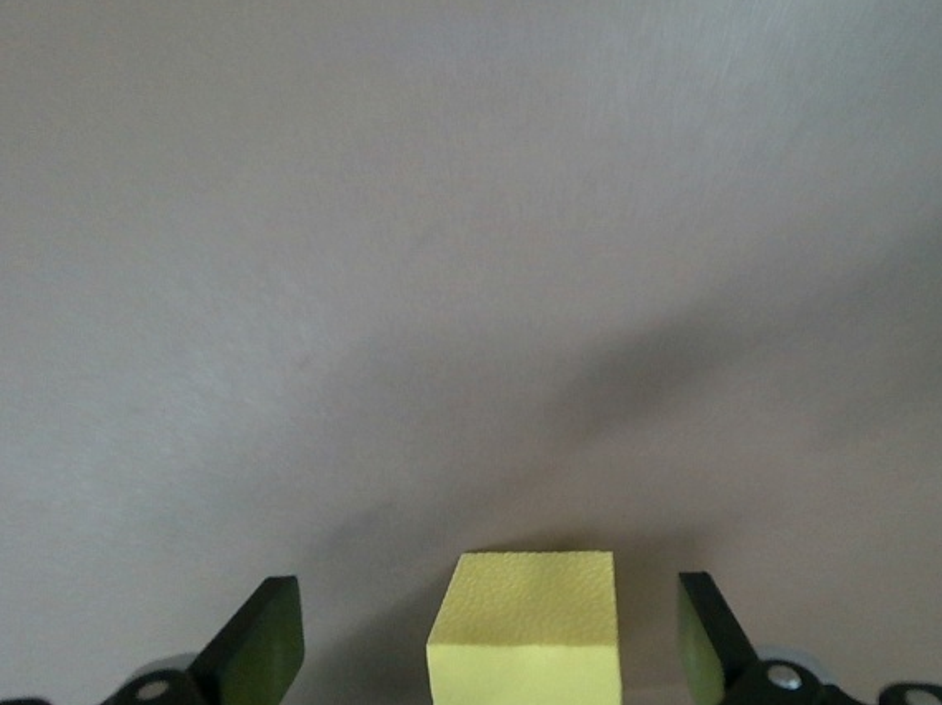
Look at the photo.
If the hand keeps moving straight where it points, how far until the fingertips are level with the yellow block at (523, 659)? Give it in cm. Reply in plain English.
Answer:
The yellow block at (523, 659) is 1.4 cm ahead.
sideways move needed to align with the yellow block at (523, 659)? Give it in cm. Reply in plain English.
Answer:
0.8 cm right, approximately.
Give the vertical distance between the gripper's pointing direction and the yellow block at (523, 659) in the hand-mounted camera view. Give it in cm. Reply in plain English.
Answer:
Go 3.0 cm down.
